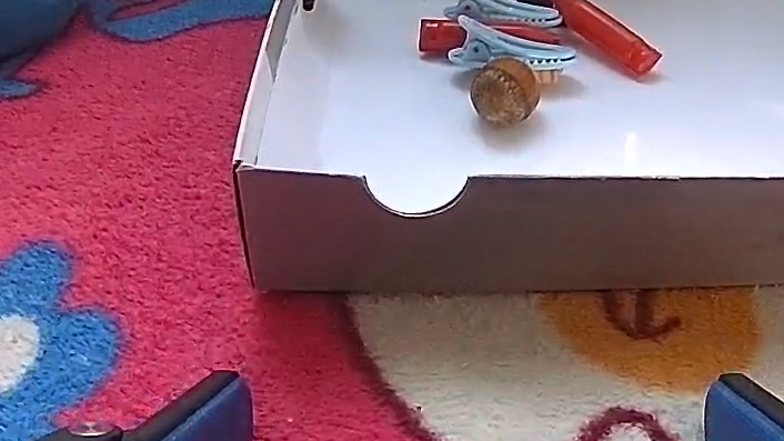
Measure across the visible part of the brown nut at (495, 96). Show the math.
Real size ~ 2.0 cm
Edge pixels: (474, 108), (535, 77)
Size in pixels = sqrt((535 - 474)**2 + (108 - 77)**2) = 68 px
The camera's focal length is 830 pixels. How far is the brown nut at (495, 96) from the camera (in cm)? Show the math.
Distance from the camera = focal length * real size / size in pixels = 830 * 2.0 / 68 = 24.4 cm
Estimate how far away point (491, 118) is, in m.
0.233
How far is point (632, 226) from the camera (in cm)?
17.6
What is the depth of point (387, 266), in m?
0.179
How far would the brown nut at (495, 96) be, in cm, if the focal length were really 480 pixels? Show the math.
Distance from the camera = focal length * real size / size in pixels = 480 * 2.0 / 68 = 14.1 cm
